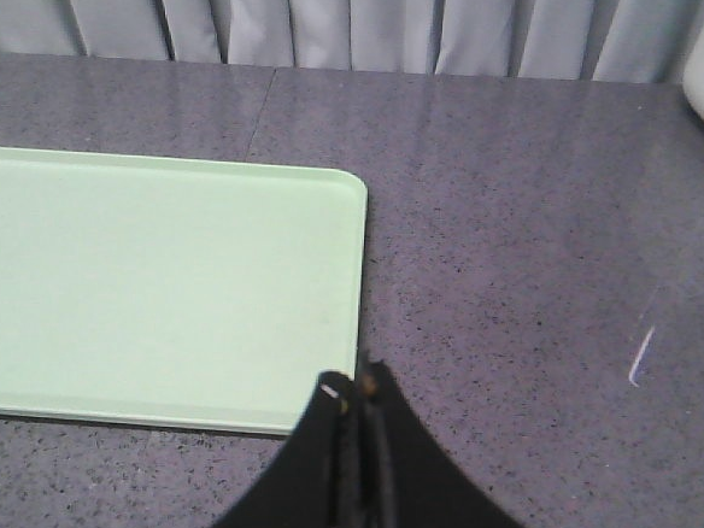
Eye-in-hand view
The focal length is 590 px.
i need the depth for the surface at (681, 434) Approximately 34.6 centimetres
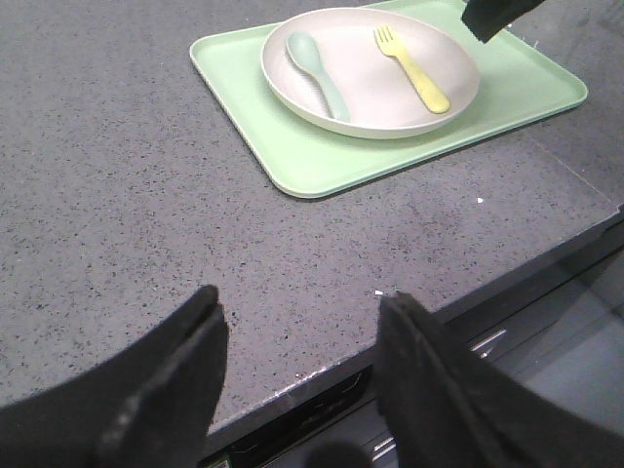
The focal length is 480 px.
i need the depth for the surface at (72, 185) Approximately 39.2 centimetres
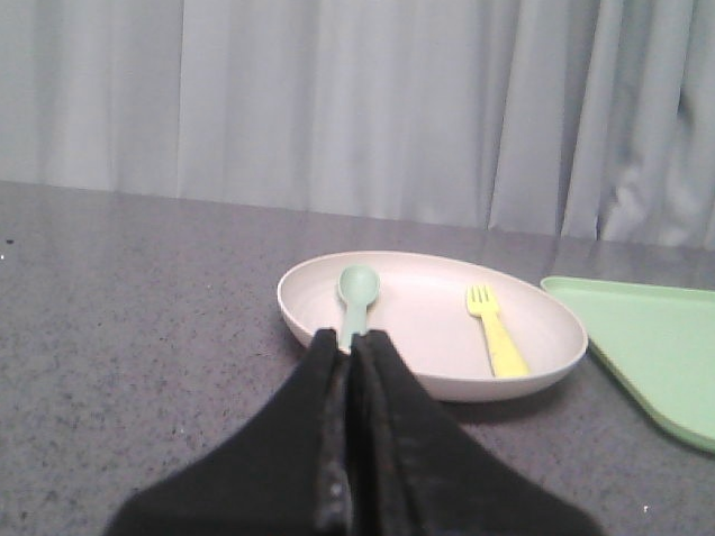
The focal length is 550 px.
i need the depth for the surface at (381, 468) Approximately 7.6 centimetres
